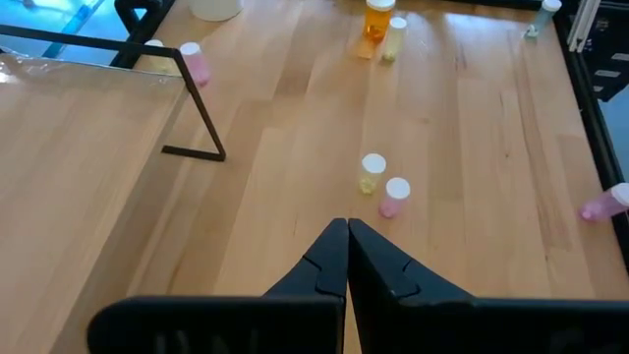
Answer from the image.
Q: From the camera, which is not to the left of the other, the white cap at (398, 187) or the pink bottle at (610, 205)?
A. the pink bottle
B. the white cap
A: A.
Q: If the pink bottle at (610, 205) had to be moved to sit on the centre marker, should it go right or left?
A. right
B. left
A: B.
